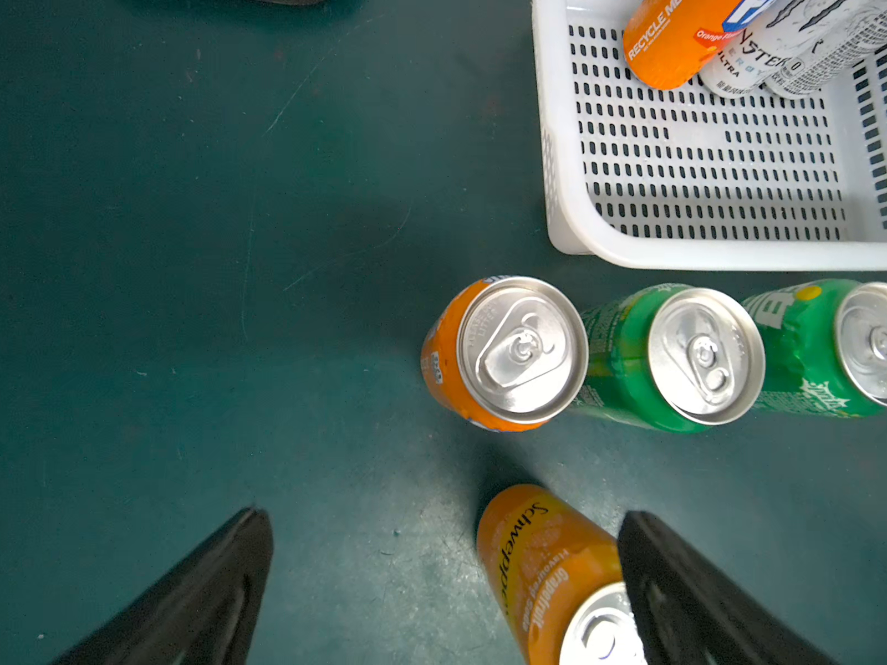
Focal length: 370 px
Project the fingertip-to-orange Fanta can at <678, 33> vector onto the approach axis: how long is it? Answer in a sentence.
Along the gripper's pointing direction, the orange Fanta can at <678, 33> lies ahead of the fingertips by 25.1 cm.

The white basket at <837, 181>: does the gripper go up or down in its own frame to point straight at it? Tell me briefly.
Move up.

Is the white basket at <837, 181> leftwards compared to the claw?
No

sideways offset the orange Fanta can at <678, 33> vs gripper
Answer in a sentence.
In the left-right direction, the orange Fanta can at <678, 33> is displaced from the claw by 16.1 cm right.

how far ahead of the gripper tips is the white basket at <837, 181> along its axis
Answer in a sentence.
The forward distance from the fingertips along the gripper's pointing direction to the white basket at <837, 181> is 26.4 cm.

